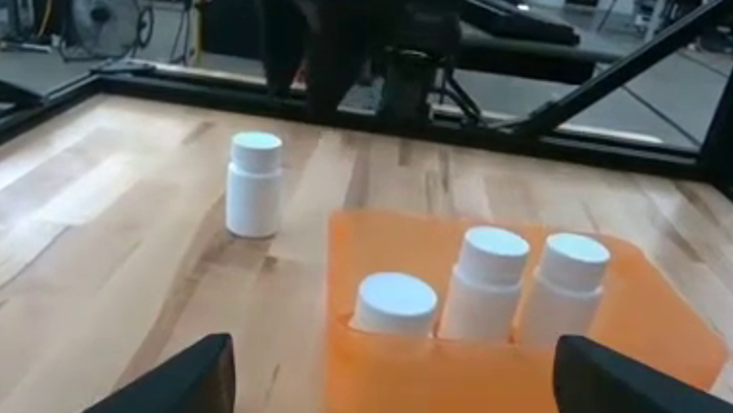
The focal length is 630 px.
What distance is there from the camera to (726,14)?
694 mm

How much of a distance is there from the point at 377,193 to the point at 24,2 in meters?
3.33

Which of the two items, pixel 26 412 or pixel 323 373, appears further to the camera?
pixel 323 373

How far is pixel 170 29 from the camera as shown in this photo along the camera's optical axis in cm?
346.7

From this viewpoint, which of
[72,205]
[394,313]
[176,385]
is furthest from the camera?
[72,205]

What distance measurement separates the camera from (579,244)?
350mm

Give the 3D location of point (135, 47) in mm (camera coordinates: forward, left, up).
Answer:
(3270, 1207, 827)

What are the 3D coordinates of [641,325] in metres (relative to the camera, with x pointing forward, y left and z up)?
(0.349, -0.152, -0.066)

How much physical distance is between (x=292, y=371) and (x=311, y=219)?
0.584 ft

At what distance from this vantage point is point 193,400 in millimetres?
81

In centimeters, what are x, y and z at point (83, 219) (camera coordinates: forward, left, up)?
(44.0, 20.3, -0.9)

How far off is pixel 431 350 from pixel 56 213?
313mm

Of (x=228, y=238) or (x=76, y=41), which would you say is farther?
(x=76, y=41)

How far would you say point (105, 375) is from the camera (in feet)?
0.99

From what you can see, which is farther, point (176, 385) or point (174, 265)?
point (174, 265)

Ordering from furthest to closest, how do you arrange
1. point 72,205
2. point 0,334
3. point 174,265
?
1. point 72,205
2. point 174,265
3. point 0,334

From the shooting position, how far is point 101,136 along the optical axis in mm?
589

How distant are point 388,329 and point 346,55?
0.431 ft

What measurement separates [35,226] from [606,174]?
21.43 inches

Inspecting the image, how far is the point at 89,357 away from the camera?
311 millimetres

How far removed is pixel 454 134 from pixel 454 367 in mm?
469

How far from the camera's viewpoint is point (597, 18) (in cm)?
365.1

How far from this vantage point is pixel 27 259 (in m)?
0.39
